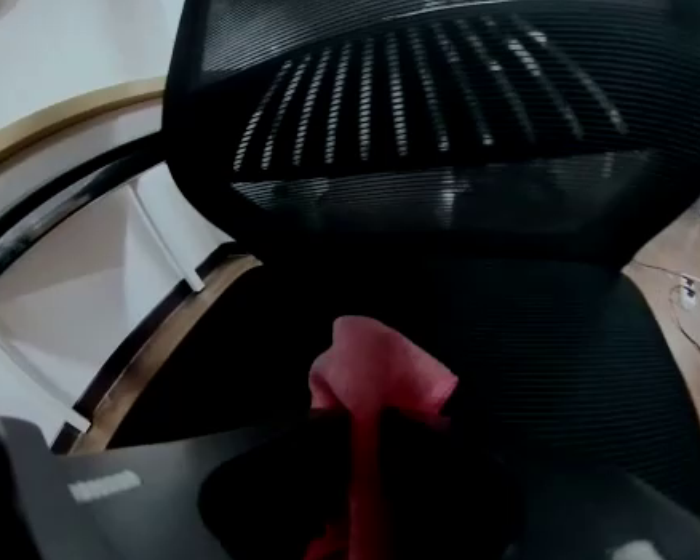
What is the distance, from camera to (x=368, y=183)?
205 millimetres

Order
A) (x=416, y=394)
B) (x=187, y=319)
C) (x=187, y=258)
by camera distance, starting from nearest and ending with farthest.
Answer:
(x=416, y=394)
(x=187, y=319)
(x=187, y=258)

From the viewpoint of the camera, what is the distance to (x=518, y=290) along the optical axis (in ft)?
0.600

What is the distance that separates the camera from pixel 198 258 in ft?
4.476

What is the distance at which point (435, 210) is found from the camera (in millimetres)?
206

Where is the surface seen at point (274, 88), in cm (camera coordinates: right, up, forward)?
(-6.7, 16.4, 17.5)

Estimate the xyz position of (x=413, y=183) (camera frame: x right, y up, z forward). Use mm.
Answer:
(52, 82, 192)

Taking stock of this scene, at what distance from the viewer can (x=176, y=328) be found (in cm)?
108.2

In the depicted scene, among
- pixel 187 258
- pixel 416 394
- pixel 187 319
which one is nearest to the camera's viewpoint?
pixel 416 394

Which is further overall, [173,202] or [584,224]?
[173,202]

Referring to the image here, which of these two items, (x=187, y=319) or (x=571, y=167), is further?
(x=187, y=319)

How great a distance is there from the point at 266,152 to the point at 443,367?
8.86 inches

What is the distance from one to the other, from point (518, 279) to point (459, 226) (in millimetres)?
74

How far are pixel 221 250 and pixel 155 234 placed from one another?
0.464 m

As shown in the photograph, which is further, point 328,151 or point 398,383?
point 328,151

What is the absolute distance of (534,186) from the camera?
15.0 cm

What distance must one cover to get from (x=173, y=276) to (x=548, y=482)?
1.586 metres

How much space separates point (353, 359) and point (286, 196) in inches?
7.21

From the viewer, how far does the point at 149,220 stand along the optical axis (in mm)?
1055

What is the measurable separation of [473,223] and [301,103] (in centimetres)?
18.3

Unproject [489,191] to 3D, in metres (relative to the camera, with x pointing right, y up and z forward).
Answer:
(0.111, 0.073, 0.171)

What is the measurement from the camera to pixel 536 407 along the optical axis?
4.42 inches

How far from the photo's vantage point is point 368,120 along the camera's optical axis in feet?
0.562
